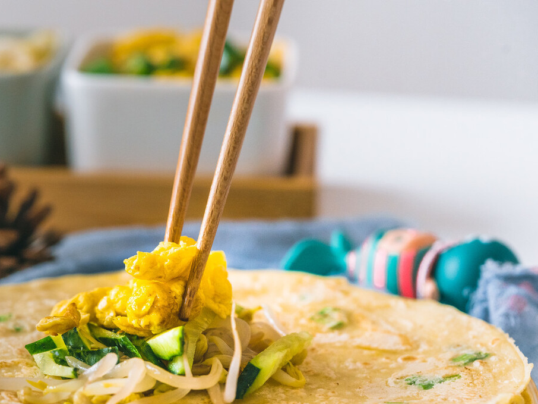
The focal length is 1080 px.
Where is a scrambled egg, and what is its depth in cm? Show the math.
Location: (147, 293)
Edge pixels: (36, 326), (225, 271)
Apparent size = √((225 − 36)² + (326 − 271)²) = 197 px
True size ≈ 6.1 cm
Depth = focal length × true size / apparent size = 1080 × 6.1 / 197 = 33.4 cm
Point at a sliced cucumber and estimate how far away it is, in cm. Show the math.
Location: (271, 362)
Edge pixels: (236, 390), (306, 332)
Apparent size = √((306 − 236)² + (390 − 332)²) = 91 px
True size ≈ 2.8 cm
Depth = focal length × true size / apparent size = 1080 × 2.8 / 91 = 33.2 cm
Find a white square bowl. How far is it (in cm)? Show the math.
Location: (161, 115)
Edge pixels: (63, 108), (290, 128)
Apparent size = √((290 − 63)² + (128 − 108)²) = 228 px
True size ≈ 11.6 cm
Depth = focal length × true size / apparent size = 1080 × 11.6 / 228 = 54.9 cm
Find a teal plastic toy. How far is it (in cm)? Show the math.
Location: (403, 263)
Edge pixels: (285, 256), (516, 263)
Apparent size = √((516 − 285)² + (263 − 256)²) = 231 px
True size ≈ 9.0 cm
Depth = focal length × true size / apparent size = 1080 × 9.0 / 231 = 42.1 cm
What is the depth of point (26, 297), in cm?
39.0
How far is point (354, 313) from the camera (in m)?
0.379
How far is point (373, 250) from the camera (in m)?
0.431
